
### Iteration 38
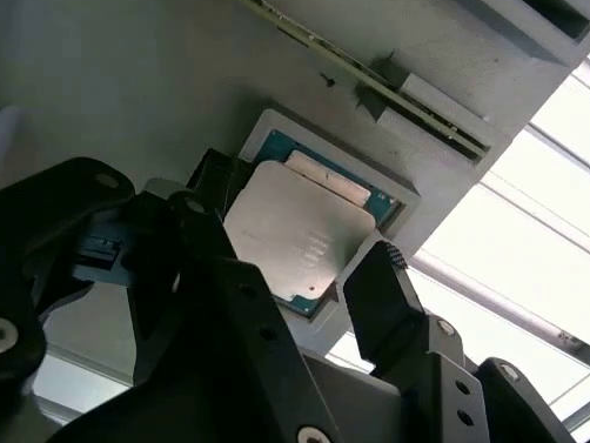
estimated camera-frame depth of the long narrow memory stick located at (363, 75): 11.3 cm

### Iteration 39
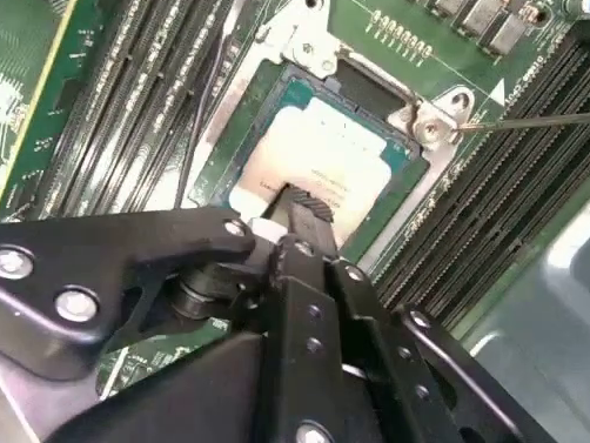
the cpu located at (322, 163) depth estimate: 15.3 cm
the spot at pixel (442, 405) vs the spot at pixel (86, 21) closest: The spot at pixel (442, 405)
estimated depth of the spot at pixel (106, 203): 15.6 cm

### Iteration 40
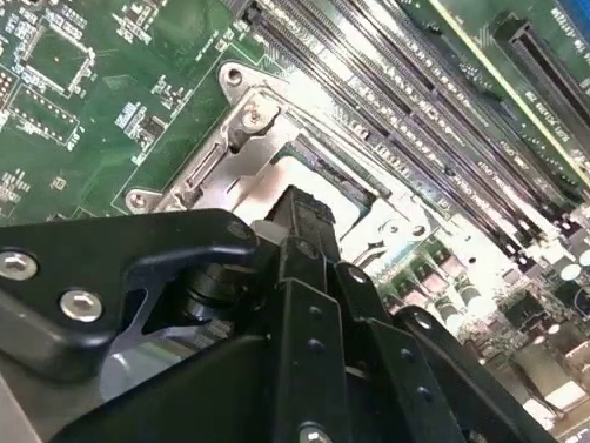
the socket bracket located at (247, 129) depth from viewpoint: 15.6 cm
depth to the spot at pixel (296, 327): 8.7 cm
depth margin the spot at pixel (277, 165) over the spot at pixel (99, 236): 7.5 cm
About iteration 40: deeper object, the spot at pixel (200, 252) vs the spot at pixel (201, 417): The spot at pixel (200, 252)
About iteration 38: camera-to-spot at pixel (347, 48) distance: 13.8 cm
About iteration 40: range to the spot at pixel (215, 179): 16.2 cm
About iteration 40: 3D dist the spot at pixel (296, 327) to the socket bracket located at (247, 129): 8.7 cm
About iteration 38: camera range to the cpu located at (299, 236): 14.9 cm
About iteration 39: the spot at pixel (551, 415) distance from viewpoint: 14.7 cm
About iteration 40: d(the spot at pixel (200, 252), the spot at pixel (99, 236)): 2.2 cm
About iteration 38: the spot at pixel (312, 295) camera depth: 16.0 cm
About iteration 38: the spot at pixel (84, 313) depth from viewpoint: 17.9 cm
